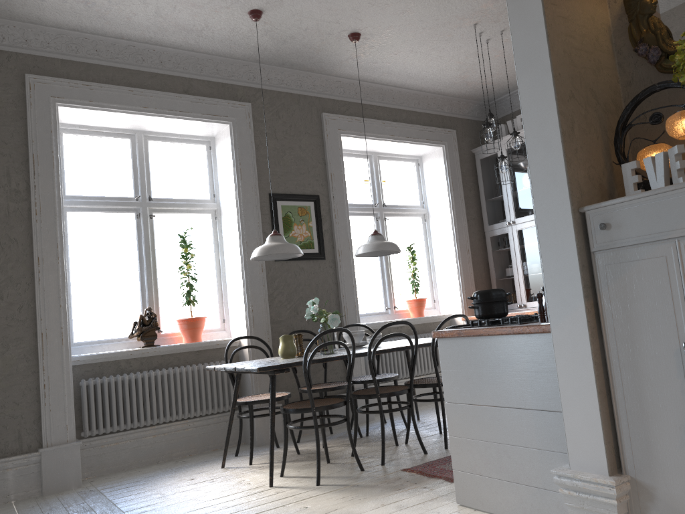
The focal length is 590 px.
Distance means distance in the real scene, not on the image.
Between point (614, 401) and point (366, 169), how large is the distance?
29.9ft

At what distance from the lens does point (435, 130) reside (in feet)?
21.6

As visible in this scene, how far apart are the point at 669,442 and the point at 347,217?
4.06 m

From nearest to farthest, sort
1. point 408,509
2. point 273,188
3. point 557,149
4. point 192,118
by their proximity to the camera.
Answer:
point 557,149 → point 408,509 → point 192,118 → point 273,188

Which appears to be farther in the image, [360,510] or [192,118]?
[192,118]

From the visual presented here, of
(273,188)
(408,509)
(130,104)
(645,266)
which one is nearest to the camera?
(645,266)

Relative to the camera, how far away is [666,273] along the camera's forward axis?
2023 mm

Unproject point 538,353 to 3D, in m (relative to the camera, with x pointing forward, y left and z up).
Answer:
(2.48, -0.71, -0.40)

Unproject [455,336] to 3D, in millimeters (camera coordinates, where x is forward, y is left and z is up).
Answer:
(2875, -426, -388)

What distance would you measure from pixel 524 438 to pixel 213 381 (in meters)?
3.07

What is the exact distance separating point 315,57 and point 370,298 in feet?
19.4

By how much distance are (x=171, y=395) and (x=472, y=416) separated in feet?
9.27

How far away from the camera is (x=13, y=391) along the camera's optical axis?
13.2 feet

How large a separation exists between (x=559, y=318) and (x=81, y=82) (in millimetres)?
3990

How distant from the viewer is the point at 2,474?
3.90 m

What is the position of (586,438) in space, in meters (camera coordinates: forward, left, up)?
(2.25, -0.83, -0.69)

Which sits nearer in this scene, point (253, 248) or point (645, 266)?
point (645, 266)

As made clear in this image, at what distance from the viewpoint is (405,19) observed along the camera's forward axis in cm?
476

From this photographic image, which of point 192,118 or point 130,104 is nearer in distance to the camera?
point 130,104

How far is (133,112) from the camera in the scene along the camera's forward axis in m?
4.74

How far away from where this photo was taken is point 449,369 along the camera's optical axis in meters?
2.94

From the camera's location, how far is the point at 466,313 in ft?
21.2

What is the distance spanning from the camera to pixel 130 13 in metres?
4.26
